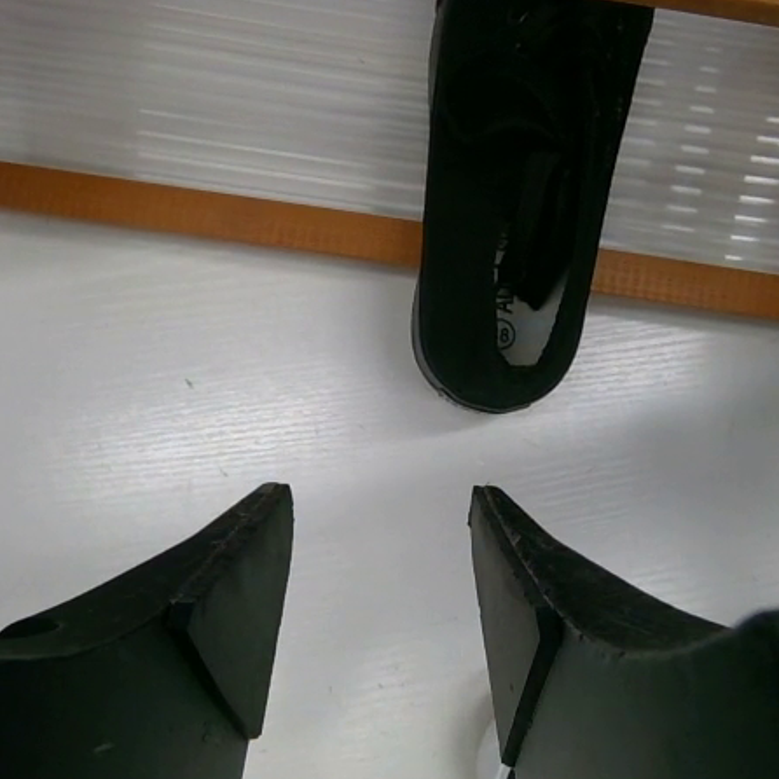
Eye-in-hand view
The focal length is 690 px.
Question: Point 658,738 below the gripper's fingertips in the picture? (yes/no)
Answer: Yes.

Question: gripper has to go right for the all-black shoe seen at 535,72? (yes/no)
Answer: Yes.

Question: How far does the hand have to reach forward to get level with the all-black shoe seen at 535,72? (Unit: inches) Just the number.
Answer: 6.1

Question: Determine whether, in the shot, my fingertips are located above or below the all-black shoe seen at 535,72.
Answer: Below.

